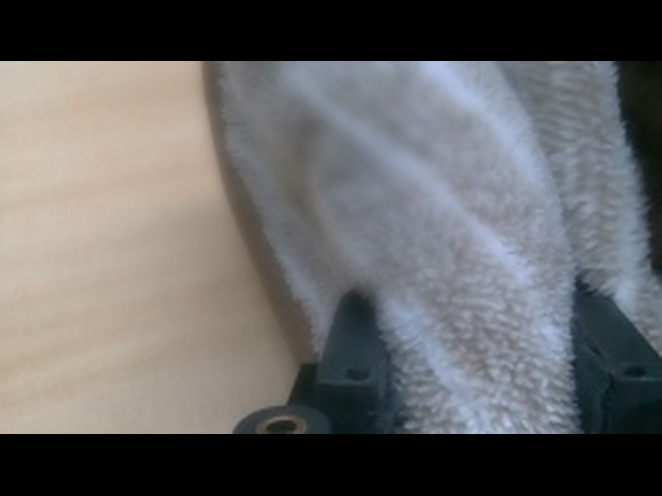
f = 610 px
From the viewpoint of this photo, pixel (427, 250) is eighty-one millimetres away.
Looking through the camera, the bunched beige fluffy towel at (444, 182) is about eighty-three millimetres away.
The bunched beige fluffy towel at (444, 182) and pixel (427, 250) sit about ten millimetres from each other.
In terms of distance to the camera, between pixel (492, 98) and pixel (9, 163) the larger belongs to pixel (9, 163).
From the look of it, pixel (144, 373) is one hundred fifty millimetres from the camera.
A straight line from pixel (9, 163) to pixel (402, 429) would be one hundred sixty millimetres long.
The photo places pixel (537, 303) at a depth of seventy-nine millimetres.
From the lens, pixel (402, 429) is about seventy-six millimetres away.
